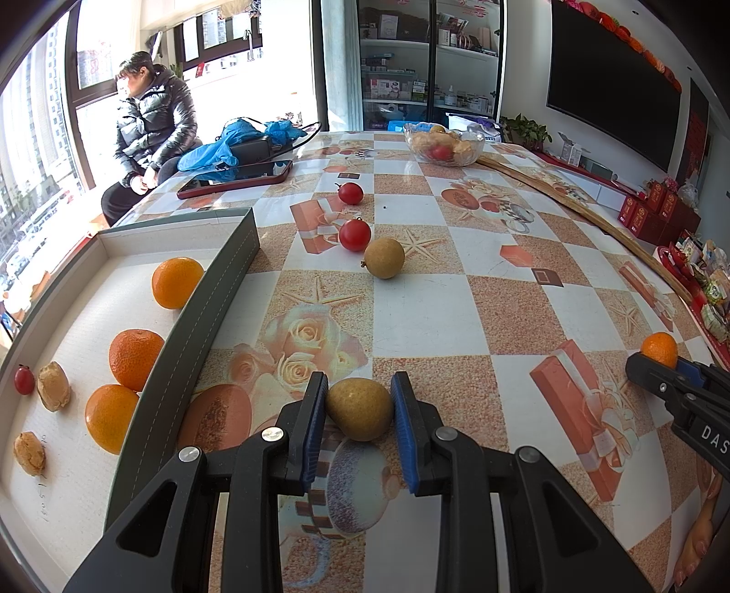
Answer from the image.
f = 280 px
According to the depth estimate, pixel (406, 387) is 4.1 inches from the camera.
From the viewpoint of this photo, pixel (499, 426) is 4.3 inches away.
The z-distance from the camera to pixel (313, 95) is 44.1 inches.
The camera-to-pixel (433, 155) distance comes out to 13.1 inches.
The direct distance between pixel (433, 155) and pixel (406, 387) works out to 13.6 inches.
